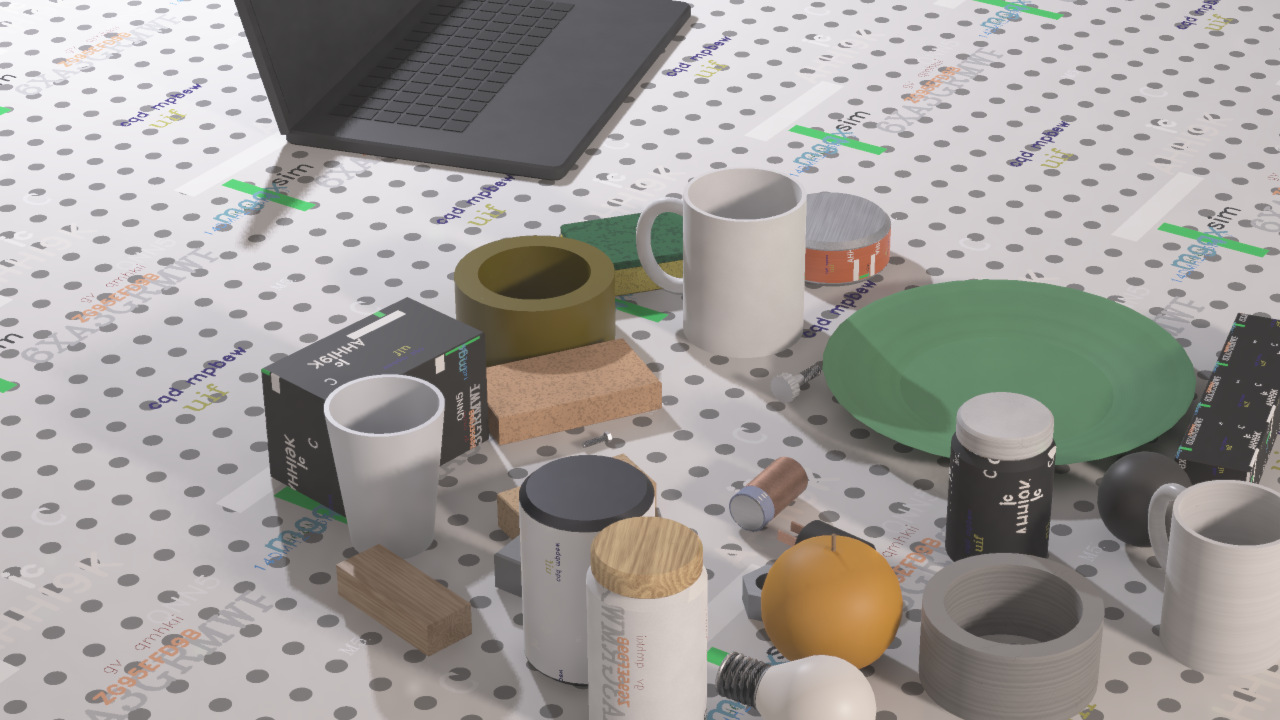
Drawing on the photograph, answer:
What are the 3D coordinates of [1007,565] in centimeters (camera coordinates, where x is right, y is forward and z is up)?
(20.5, 153.3, -11.5)

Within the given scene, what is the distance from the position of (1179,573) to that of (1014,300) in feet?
1.284

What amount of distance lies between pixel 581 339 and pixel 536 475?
32.0 centimetres

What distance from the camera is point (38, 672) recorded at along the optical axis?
5.027 ft

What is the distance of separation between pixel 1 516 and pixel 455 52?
707mm

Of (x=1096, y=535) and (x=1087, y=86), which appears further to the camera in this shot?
(x=1087, y=86)

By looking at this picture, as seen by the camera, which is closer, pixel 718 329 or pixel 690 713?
pixel 690 713

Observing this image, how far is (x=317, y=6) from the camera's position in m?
2.171

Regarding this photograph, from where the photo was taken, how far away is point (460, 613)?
1547mm

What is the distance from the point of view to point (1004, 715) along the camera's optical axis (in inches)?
58.16

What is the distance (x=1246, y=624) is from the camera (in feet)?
4.932

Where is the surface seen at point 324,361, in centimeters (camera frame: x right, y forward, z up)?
(-19.2, 167.2, -0.1)

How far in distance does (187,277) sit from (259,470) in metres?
0.267

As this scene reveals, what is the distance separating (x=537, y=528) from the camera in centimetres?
147.3

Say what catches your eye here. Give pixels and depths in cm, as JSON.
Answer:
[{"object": "can", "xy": [844, 239], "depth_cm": 190.1}]

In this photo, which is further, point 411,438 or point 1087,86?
point 1087,86

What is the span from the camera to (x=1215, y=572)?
4.889ft

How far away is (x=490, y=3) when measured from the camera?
2327 mm
